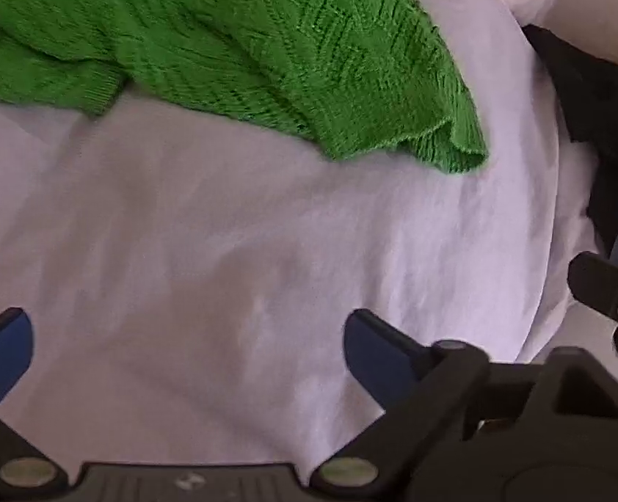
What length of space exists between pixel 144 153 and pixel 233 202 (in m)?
0.08

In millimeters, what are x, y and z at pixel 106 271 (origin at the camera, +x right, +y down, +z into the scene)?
(-152, 18, 394)

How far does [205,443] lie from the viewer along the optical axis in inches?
13.71

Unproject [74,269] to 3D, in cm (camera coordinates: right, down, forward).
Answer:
(-17.6, 1.7, 38.8)

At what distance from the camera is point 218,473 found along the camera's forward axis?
0.211ft

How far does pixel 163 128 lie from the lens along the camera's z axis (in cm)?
41.2

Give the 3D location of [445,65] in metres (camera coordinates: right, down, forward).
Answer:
(0.117, -0.147, 0.425)

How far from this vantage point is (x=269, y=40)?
0.41 m

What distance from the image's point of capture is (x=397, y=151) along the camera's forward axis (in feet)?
1.38

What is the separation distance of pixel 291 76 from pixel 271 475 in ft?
1.24

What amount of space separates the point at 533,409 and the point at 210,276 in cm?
33.6

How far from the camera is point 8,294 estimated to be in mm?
358

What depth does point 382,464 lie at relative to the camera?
6.9 cm

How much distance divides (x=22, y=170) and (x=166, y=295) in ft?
0.49

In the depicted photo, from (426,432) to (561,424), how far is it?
2.1cm

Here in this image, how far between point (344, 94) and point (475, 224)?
0.15 meters

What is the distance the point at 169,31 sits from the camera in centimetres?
41.6

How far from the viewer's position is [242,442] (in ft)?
1.16
